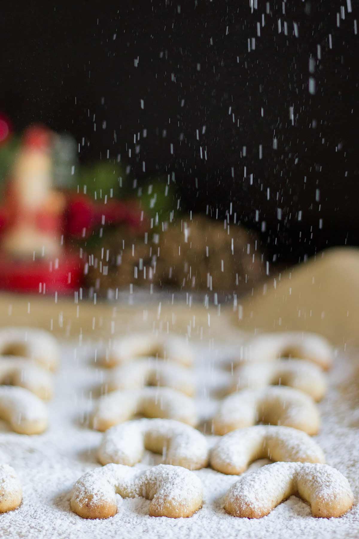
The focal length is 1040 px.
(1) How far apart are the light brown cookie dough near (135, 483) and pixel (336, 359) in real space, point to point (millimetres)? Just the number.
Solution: 263
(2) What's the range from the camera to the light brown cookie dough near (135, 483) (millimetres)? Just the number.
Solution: 478
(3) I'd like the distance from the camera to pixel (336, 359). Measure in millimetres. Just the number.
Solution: 705
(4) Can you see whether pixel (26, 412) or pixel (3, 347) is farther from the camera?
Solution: pixel (3, 347)
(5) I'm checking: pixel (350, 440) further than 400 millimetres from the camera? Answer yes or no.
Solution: yes
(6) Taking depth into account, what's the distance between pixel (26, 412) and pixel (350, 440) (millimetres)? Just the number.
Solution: 174
